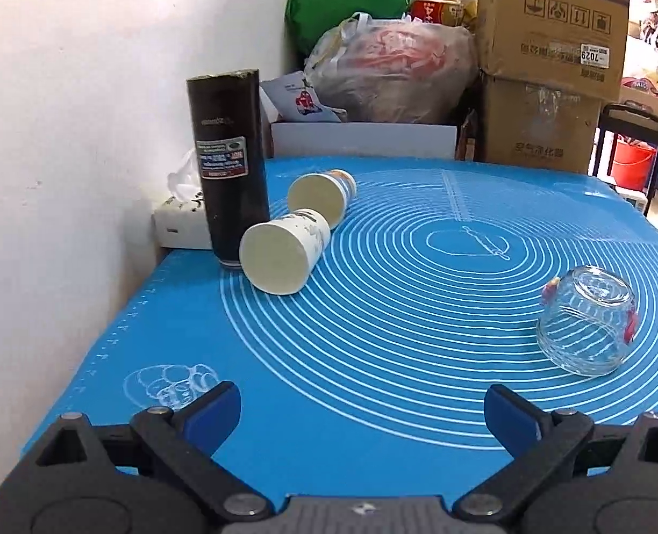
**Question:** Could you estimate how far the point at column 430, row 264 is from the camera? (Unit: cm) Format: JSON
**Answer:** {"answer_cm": 39.6}

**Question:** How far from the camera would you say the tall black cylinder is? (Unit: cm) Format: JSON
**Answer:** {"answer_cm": 34.0}

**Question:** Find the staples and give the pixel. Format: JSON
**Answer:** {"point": null}

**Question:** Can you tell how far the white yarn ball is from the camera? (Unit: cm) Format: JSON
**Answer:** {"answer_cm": null}

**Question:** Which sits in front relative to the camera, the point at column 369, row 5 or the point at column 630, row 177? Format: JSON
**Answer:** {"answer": "point at column 369, row 5"}

